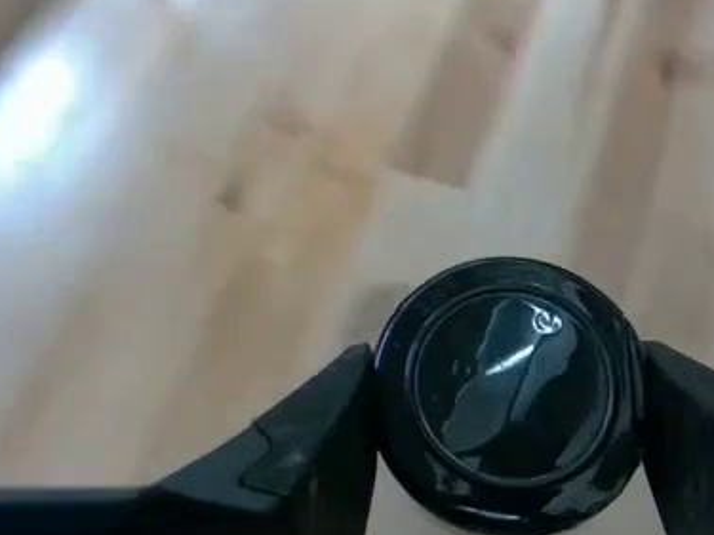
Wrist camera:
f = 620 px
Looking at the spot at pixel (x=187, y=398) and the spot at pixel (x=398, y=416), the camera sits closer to the spot at pixel (x=398, y=416).
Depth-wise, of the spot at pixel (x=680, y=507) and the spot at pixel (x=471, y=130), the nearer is the spot at pixel (x=680, y=507).
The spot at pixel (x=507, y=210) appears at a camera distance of thirty centimetres.
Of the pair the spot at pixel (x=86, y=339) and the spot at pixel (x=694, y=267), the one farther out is the spot at pixel (x=86, y=339).
